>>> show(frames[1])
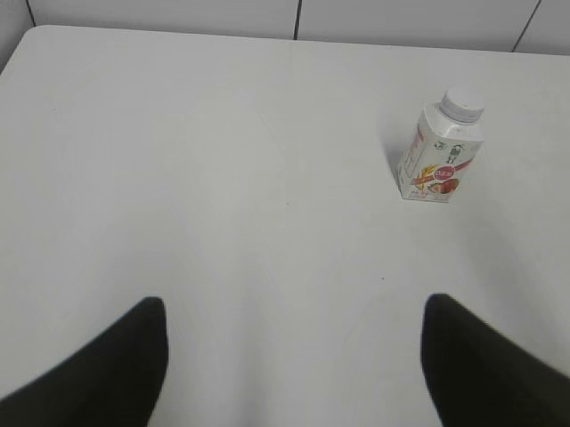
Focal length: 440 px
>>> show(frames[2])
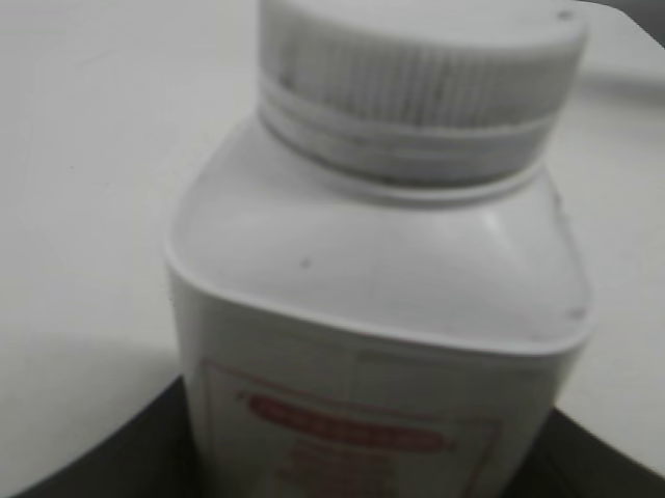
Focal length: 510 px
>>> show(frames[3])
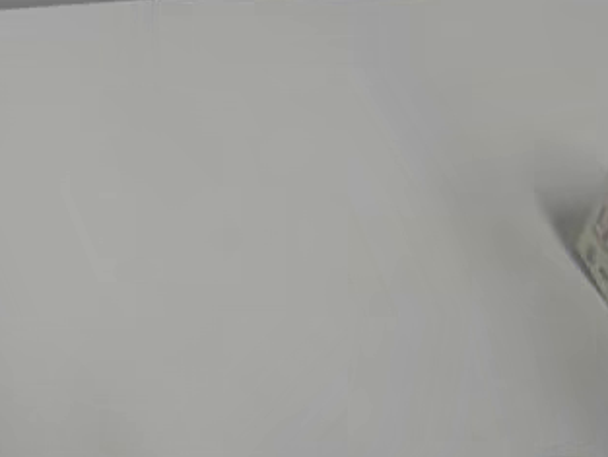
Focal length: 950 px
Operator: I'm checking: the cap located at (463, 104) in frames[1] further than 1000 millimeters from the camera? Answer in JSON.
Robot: {"estimate": false}
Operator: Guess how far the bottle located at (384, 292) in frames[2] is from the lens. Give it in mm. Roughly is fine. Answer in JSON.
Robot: {"estimate_mm": 197}
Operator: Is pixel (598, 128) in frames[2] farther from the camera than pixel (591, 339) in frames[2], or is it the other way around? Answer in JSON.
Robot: {"estimate": "pixel (598, 128) in frames[2]"}
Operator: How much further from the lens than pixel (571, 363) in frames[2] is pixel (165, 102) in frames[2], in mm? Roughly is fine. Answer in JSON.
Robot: {"estimate_mm": 121}
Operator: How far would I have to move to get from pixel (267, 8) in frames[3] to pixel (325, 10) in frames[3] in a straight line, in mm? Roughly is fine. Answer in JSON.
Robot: {"estimate_mm": 45}
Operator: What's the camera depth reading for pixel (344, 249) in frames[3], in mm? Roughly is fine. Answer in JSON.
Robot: {"estimate_mm": 550}
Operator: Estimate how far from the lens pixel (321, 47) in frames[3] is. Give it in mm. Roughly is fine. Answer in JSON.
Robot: {"estimate_mm": 703}
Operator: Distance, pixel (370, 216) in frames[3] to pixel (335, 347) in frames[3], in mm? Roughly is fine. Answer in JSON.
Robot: {"estimate_mm": 106}
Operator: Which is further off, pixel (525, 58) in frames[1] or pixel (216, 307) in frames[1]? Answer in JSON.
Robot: {"estimate": "pixel (525, 58) in frames[1]"}
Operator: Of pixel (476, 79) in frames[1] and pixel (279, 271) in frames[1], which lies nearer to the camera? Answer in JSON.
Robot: {"estimate": "pixel (279, 271) in frames[1]"}
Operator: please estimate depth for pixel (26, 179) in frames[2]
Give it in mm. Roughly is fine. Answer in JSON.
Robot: {"estimate_mm": 230}
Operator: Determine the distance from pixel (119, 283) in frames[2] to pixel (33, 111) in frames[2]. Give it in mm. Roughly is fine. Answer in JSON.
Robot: {"estimate_mm": 145}
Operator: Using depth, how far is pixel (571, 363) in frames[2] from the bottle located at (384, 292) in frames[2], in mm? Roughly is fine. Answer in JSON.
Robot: {"estimate_mm": 69}
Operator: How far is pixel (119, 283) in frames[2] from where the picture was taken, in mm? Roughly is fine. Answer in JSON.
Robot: {"estimate_mm": 188}
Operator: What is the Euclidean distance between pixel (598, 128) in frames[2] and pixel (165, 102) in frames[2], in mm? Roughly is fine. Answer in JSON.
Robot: {"estimate_mm": 270}
